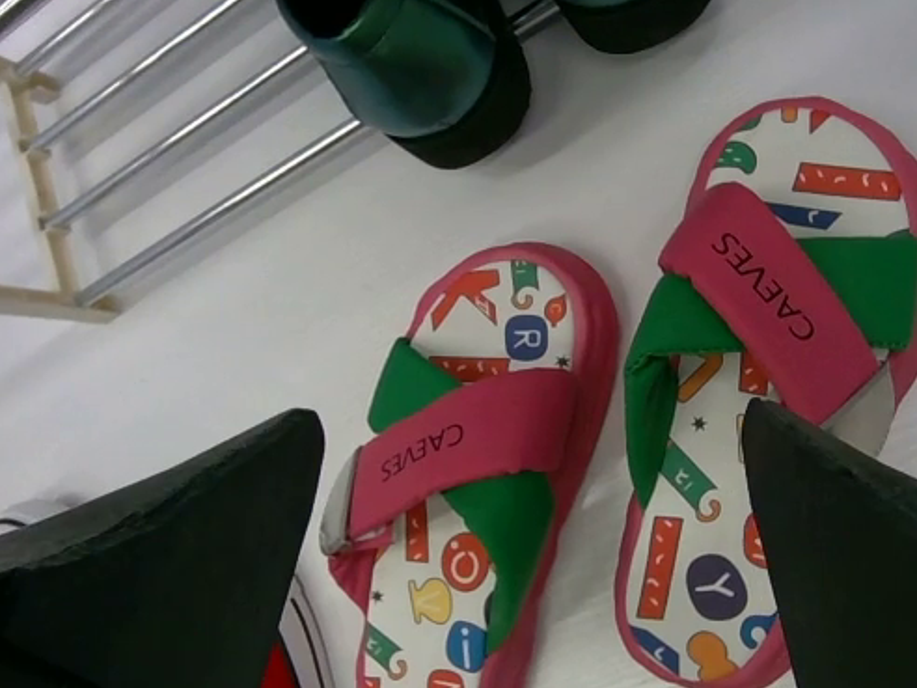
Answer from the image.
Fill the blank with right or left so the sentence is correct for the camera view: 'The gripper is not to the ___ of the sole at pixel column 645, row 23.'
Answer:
right
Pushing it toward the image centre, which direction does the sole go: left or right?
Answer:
left
